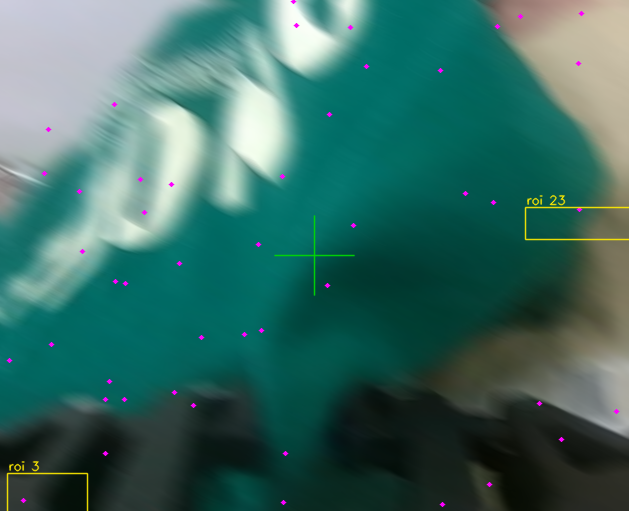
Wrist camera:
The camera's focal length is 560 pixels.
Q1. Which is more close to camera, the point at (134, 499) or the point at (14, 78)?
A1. the point at (134, 499)

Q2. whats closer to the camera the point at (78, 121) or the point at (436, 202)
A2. the point at (436, 202)

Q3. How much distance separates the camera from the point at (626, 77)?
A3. about 23 centimetres

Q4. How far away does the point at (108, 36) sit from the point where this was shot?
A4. about 147 centimetres

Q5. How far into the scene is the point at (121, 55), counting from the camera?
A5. about 151 centimetres

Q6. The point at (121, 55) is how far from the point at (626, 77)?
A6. about 155 centimetres

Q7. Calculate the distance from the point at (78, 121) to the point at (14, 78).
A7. about 26 centimetres

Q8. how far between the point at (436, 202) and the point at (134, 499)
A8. about 9 centimetres

